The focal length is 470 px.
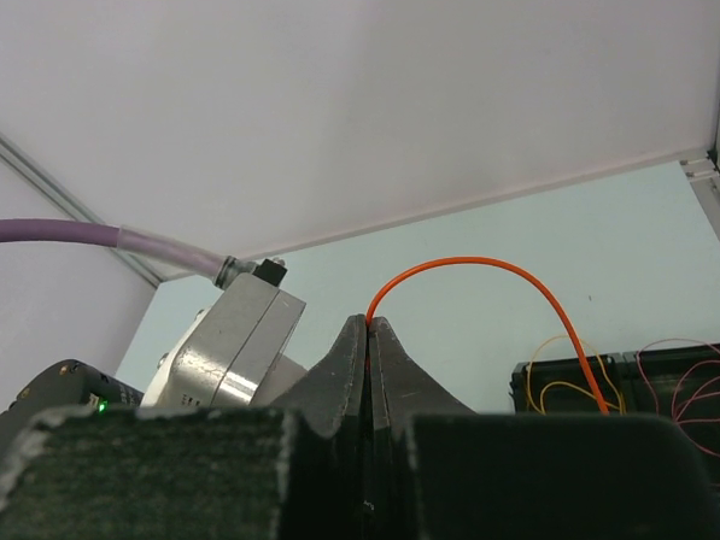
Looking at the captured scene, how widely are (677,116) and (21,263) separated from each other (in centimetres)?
118.1

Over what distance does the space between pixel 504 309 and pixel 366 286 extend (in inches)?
10.09

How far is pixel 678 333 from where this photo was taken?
56.1cm

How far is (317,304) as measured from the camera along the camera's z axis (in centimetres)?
86.8

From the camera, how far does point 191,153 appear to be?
2.856ft

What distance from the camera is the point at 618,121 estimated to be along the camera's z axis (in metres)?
0.712

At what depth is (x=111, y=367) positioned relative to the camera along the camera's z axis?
1066 millimetres

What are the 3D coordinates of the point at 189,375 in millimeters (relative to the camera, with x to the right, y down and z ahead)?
(-45, 28, 127)

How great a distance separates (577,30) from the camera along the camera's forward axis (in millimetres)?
620

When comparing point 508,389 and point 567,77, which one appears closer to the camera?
point 508,389

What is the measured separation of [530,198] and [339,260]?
1.207 ft

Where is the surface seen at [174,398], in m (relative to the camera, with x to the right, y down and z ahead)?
(-0.051, 0.035, 0.130)

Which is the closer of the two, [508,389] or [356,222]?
[508,389]

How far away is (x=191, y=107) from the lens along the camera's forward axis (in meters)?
0.792

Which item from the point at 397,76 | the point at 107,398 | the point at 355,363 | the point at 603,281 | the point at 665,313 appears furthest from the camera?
the point at 397,76

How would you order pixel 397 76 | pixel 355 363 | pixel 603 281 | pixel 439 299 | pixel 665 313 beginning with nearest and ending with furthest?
1. pixel 355 363
2. pixel 665 313
3. pixel 603 281
4. pixel 397 76
5. pixel 439 299

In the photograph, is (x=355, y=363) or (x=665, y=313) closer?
(x=355, y=363)

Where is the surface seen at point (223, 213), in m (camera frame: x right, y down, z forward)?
(-0.282, -0.116, 0.986)

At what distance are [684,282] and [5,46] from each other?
3.456ft

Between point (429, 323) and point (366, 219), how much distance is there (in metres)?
0.298

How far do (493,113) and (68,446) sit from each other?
777 millimetres

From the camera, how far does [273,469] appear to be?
1.25 inches

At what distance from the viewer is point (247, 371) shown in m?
0.127
